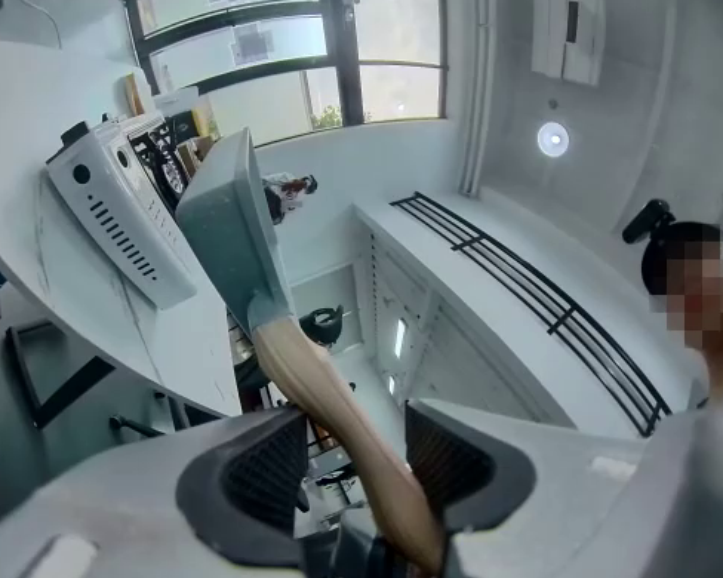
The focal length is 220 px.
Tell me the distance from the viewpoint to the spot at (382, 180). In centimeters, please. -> 358.9 centimeters
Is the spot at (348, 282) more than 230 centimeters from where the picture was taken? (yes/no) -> yes
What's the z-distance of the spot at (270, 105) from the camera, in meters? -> 2.345 meters
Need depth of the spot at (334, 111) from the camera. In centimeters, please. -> 274.9 centimeters
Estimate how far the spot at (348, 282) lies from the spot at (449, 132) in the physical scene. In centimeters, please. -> 360.5 centimeters
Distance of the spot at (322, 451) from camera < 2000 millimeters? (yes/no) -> no
